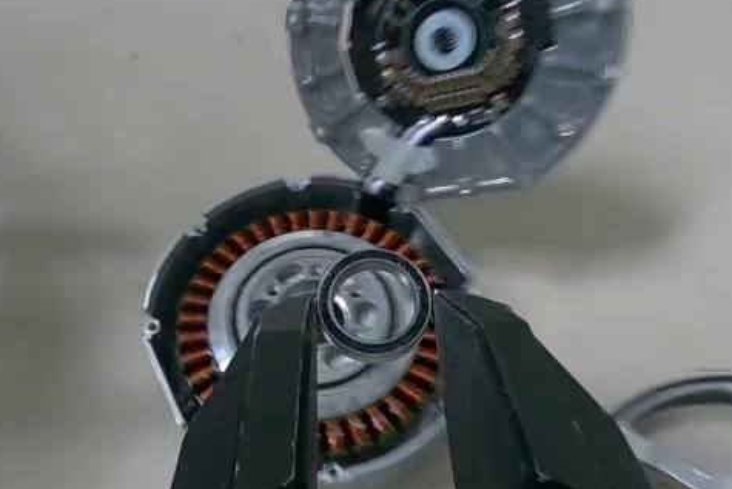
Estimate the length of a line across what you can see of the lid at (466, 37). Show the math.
Actual span ≈ 8.7 cm
Edge pixels: (290, 37), (624, 37)
Span in the image = 624 - 290 = 334 px
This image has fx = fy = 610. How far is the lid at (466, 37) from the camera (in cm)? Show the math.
Distance = focal length · actual span / span in the image = 610 · 8.7 / 334 = 15.9 cm
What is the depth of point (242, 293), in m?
0.17
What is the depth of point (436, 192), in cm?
17.5
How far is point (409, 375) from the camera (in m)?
0.16
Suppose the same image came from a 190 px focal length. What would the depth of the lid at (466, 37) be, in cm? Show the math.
Distance = focal length · actual span / span in the image = 190 · 8.7 / 334 = 4.9 cm
